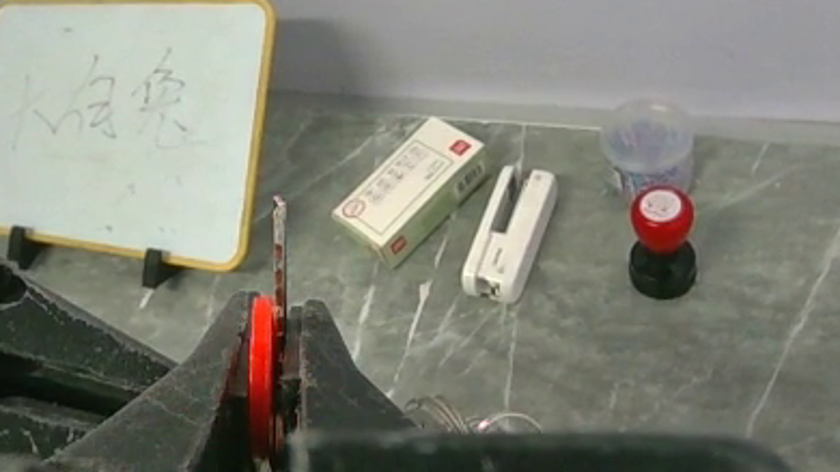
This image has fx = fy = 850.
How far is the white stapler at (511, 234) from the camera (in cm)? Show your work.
Physical size ≈ 4.1 cm
Endpoints: (482, 223), (538, 244)
Size in pixels = sqrt((538 - 482)^2 + (244 - 223)^2) = 60 px
Distance = focal length * physical size / size in pixels = 850 * 4.1 / 60 = 58.1 cm
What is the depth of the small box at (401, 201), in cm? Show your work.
Physical size ≈ 11.3 cm
Endpoints: (363, 241), (468, 135)
Size in pixels = sqrt((468 - 363)^2 + (241 - 135)^2) = 149 px
Distance = focal length * physical size / size in pixels = 850 * 11.3 / 149 = 64.5 cm
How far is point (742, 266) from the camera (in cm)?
54.2
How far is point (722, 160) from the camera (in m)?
0.596
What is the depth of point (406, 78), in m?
0.737
